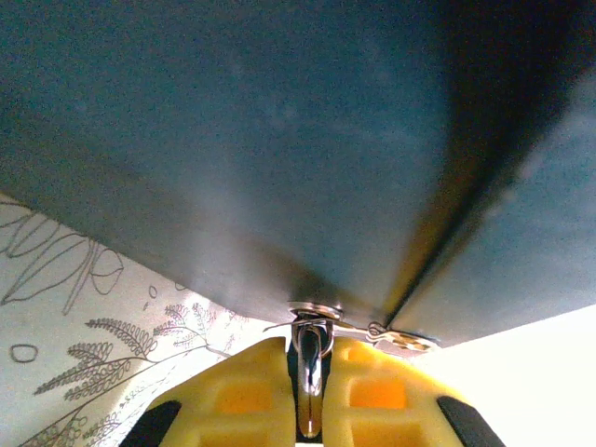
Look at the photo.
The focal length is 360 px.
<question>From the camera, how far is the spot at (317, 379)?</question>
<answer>72 mm or so.</answer>
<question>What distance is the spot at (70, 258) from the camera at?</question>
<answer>Roughly 66 mm from the viewpoint.</answer>
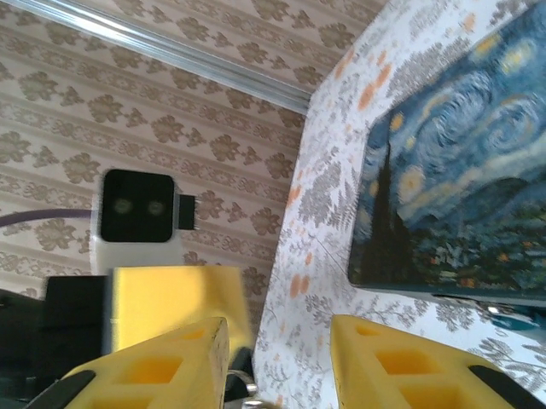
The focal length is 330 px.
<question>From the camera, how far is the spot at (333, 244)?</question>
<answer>441 mm or so.</answer>
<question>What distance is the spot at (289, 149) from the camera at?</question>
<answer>Roughly 830 mm from the viewpoint.</answer>
